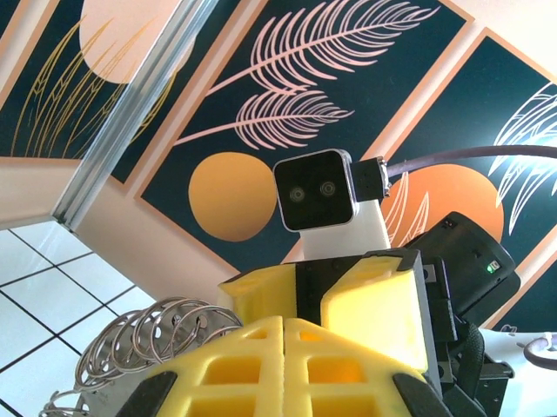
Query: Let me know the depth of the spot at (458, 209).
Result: 24.8 in
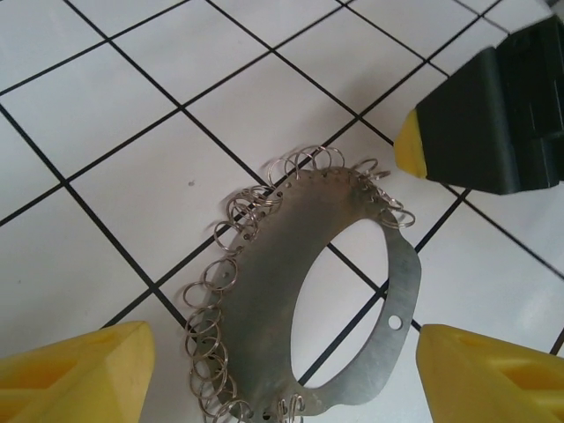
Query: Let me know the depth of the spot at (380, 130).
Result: 10.9 in
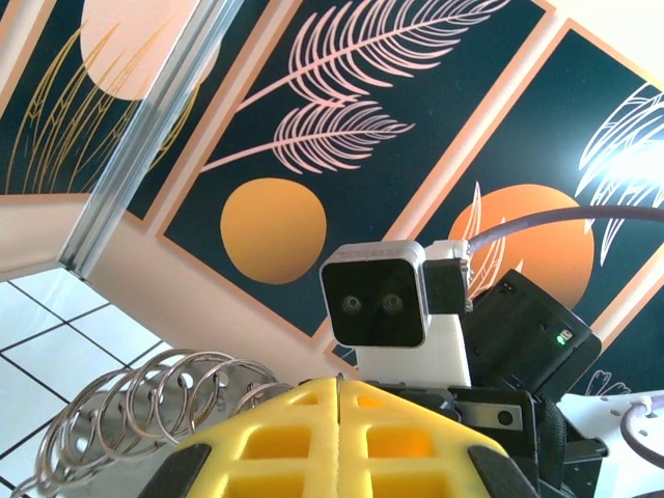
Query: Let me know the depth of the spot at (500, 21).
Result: 23.2 in
